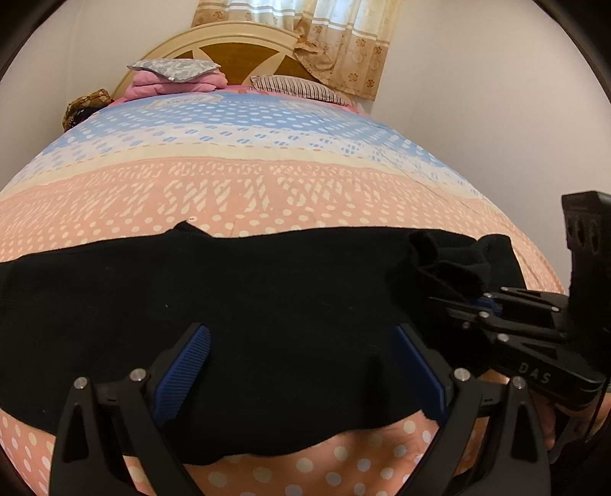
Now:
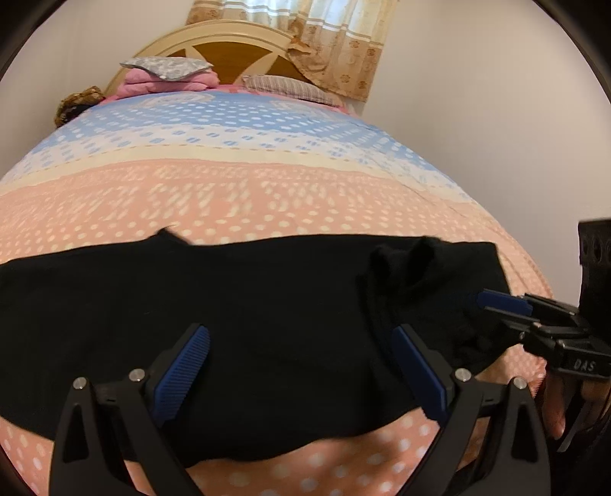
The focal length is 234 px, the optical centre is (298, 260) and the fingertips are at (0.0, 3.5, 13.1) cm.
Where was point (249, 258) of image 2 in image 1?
[265, 252]
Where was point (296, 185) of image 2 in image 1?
[312, 181]
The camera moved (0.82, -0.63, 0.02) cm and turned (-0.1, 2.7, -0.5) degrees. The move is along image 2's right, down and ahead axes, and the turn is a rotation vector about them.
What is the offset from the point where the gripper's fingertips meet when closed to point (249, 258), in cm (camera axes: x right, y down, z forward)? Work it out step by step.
In image 1: (265, 252)
Lens distortion: small
With the camera's turn undone = (265, 252) rotated by (0.1, -2.7, 0.5) degrees = (254, 251)
Shift in y = 251 − 258 = -7 px, too small to triangulate
Depth by eye ≈ 16.7 cm
Right of the camera = (x − centre x) × depth / focal length = (249 − 298) × 16.7 / 234 = -3.5 cm
Down from the camera = (y − centre y) × depth / focal length = (258 − 260) × 16.7 / 234 = -0.1 cm
From the fingertips = (right, down, depth) − fingertips = (-3.5, -0.1, 16.7) − (0.0, 3.5, 13.1) = (-3.5, -3.6, 3.6) cm
Would the fingertips close on that exact spot? no
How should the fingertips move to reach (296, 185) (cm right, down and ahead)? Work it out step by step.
In image 1: (312, 181)
Lens distortion: small
With the camera's turn undone = (312, 181) rotated by (0.1, -2.7, 0.5) degrees = (302, 181)
Shift in x = 302 − 296 = 6 px, too small to triangulate
Depth by eye ≈ 30.3 cm
Right of the camera ≈ -0.2 cm
Down from the camera ≈ -10.0 cm
From the fingertips = (right, down, depth) − fingertips = (-0.2, -10.0, 30.3) − (0.0, 3.5, 13.1) = (-0.2, -13.5, 17.2) cm
Would the fingertips close on that exact spot? no
